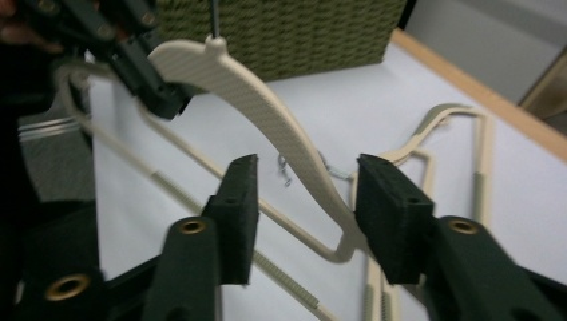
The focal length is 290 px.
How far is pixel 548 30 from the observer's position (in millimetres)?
1106

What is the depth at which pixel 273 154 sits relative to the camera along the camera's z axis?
31.9 cm

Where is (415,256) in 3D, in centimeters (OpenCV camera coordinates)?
(3.4, 2.5, 7.4)

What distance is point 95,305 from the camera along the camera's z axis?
5.4cm

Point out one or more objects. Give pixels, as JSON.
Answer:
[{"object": "held hanger", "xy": [268, 114]}]

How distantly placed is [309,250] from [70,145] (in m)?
1.355

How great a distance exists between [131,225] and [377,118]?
30.5cm

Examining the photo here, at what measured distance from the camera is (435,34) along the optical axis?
145.9 centimetres

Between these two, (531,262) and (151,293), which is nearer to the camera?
(151,293)

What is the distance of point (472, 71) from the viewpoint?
1376 millimetres

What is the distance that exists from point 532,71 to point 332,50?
4.083 ft

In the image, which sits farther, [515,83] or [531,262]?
[515,83]

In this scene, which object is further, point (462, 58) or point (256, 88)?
point (462, 58)

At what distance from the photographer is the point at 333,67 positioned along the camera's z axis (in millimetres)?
441

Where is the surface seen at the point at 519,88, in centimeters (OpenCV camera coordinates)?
(102.1, -30.8, 124.5)

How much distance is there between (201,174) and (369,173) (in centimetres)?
22.9

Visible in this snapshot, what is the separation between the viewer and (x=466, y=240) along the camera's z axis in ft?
0.207

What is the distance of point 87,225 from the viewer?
0.386 metres
